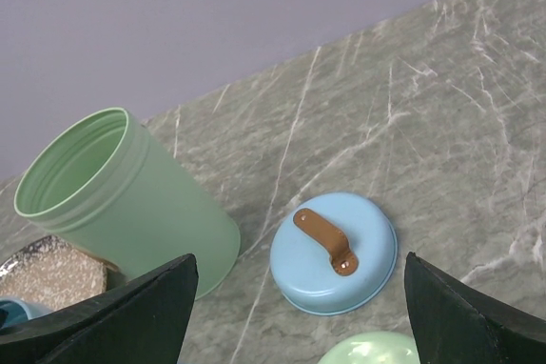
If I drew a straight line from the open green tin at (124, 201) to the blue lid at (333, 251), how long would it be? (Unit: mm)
156 millimeters
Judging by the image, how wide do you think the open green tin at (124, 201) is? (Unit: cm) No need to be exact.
10 centimeters
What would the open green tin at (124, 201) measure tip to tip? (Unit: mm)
184 millimeters
